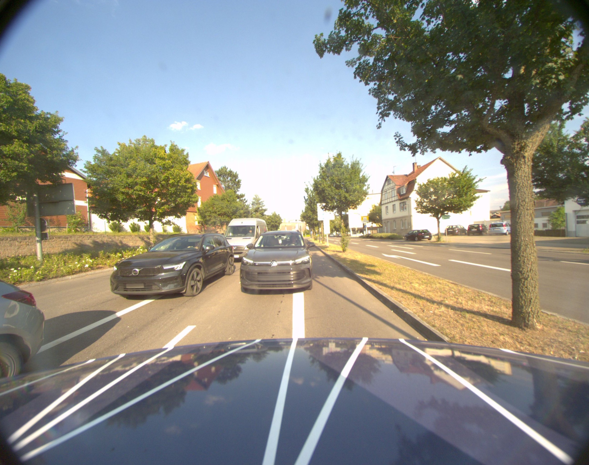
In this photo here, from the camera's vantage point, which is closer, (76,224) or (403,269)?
(403,269)

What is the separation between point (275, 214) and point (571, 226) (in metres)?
45.2

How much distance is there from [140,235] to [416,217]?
3730 cm

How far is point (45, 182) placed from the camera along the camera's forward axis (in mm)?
8493

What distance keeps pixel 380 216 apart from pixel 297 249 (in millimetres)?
48269

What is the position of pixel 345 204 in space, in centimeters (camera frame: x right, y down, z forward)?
(291, -181, 1219)

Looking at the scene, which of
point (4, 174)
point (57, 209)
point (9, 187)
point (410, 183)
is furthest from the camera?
point (410, 183)

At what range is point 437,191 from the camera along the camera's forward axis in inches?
816

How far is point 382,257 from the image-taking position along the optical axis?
477 inches

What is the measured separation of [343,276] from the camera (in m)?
7.66

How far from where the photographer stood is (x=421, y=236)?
25146 mm

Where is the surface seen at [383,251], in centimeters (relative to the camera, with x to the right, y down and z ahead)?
(670, 127, 1581)

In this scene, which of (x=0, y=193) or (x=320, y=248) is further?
(x=320, y=248)

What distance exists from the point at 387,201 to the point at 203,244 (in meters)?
40.9

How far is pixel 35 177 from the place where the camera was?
7599 mm

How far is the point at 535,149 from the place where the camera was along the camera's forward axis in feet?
7.74

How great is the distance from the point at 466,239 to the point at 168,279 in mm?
28405

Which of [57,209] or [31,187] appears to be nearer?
[31,187]

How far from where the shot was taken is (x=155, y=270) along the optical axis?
4.53m

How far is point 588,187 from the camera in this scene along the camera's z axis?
1143cm

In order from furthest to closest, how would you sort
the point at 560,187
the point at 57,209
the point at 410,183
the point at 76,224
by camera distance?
the point at 410,183 > the point at 76,224 > the point at 560,187 > the point at 57,209

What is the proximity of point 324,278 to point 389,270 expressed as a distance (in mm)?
2570

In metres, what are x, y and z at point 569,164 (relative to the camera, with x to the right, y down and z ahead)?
(15.55, -4.00, 11.75)
